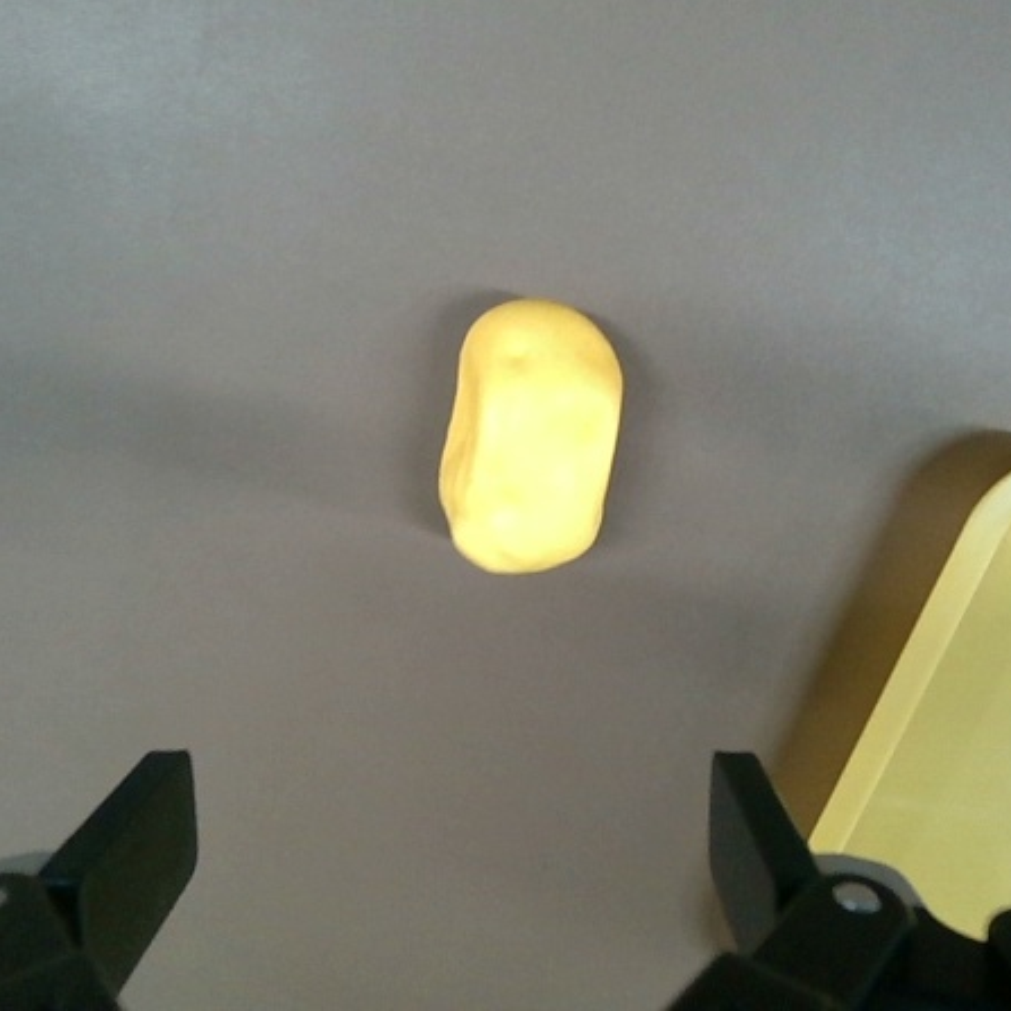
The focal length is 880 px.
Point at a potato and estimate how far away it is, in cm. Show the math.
Location: (532, 435)
Opposite edges: (507, 573), (556, 304)
Size in pixels = sqrt((556 - 507)^2 + (573 - 304)^2) = 273 px
Real size ≈ 9.5 cm
Depth = focal length * real size / size in pixels = 880 * 9.5 / 273 = 30.6 cm
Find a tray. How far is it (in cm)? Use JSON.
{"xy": [955, 605], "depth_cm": 32.7}
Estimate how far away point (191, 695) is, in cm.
36.6
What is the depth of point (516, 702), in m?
0.364
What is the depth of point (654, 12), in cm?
28.9
